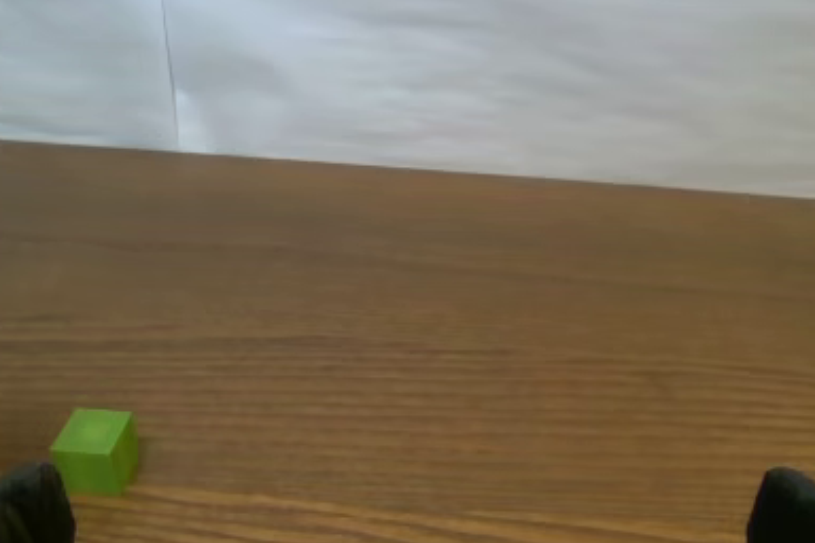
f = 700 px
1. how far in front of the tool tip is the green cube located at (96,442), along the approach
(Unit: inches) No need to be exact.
Approx. 6 in.
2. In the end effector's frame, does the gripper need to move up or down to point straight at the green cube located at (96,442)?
Down.
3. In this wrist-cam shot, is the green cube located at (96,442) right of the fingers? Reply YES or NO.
NO.
